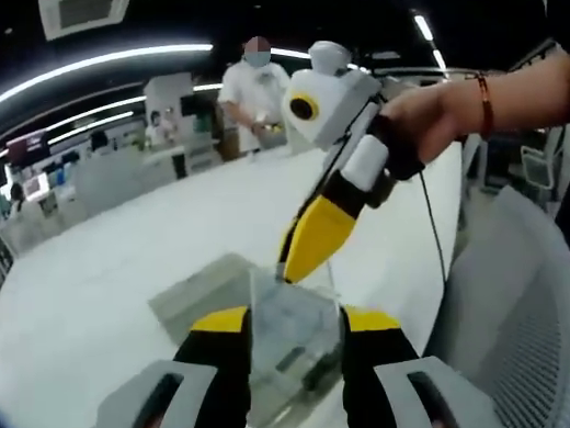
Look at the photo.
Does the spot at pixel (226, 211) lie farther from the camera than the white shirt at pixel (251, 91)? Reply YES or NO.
NO
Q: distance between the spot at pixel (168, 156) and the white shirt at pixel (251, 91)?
1.777 metres
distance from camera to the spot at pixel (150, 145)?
3.219 metres
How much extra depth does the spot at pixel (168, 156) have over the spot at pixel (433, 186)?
2.016 metres
